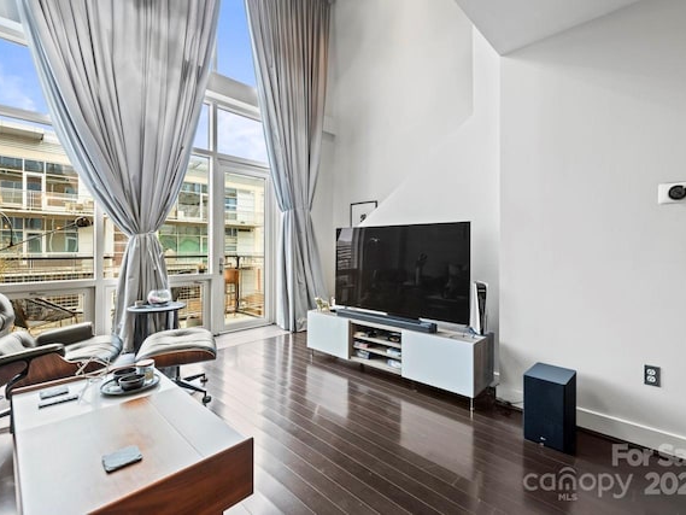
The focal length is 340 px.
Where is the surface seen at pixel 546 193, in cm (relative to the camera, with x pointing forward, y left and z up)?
(231, -140, 44)

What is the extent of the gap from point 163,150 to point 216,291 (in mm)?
1816

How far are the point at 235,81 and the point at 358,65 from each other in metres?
1.82

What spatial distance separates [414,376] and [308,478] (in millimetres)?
1329

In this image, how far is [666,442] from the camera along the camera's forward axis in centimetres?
189

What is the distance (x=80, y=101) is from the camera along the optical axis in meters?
3.20

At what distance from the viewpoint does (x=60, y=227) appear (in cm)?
350

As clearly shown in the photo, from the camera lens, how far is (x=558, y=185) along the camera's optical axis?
2.25m

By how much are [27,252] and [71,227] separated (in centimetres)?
42

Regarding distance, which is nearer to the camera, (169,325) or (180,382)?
(180,382)

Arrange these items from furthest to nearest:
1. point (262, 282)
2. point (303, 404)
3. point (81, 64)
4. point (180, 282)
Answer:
1. point (262, 282)
2. point (180, 282)
3. point (81, 64)
4. point (303, 404)

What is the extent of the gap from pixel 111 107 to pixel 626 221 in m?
4.34

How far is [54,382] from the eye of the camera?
1.97 metres

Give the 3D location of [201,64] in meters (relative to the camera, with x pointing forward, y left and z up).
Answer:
(3.94, 1.61, 2.21)

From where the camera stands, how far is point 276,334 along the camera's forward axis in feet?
15.0

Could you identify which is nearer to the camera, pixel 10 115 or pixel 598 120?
pixel 598 120

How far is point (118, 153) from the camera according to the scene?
340cm

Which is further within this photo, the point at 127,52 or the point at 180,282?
the point at 180,282

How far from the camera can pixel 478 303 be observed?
8.93 ft

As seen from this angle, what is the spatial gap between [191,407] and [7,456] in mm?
1217

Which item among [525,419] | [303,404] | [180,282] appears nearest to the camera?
[525,419]

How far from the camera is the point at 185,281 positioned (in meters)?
4.26

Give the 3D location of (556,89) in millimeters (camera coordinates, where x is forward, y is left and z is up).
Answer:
(2255, -1436, 1125)
